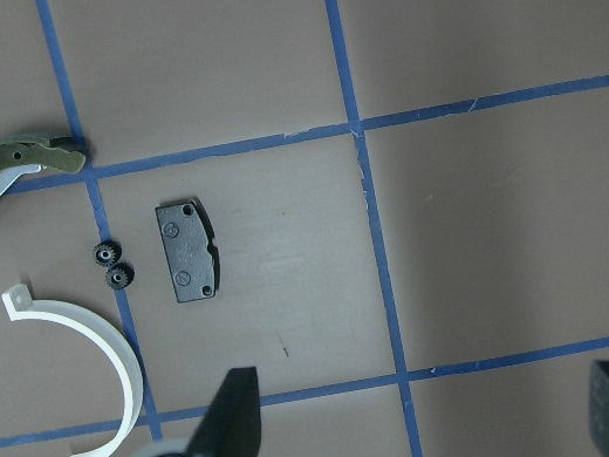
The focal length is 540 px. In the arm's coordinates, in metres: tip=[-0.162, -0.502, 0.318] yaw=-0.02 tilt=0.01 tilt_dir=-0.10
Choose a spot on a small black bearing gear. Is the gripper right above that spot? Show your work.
Small black bearing gear: pixel (118, 275)
Going straight down, the gripper lands at: (391, 204)
Offset right in the picture ≈ -0.245 m
Offset up in the picture ≈ -0.059 m
Picture right, in the arm's axes = (cos(yaw), sin(yaw)) = (cos(-0.02), sin(-0.02)) = (1.000, -0.020)
Picture up, in the arm's axes = (-sin(yaw), cos(yaw)) = (0.020, 1.000)
Move = offset right × picture right + offset up × picture up = -0.245 × (1.000, -0.020) + (-0.059) × (0.020, 1.000) = (-0.246, -0.054) m
Goal = tip + move = (-0.162, -0.502) + (-0.246, -0.054) = (-0.408, -0.556) m
Length of the move = √((-0.246)² + (-0.054)²) = 0.252 m
Lined up (within 0.02 m)? 0.252 ≥ 0.02, so no
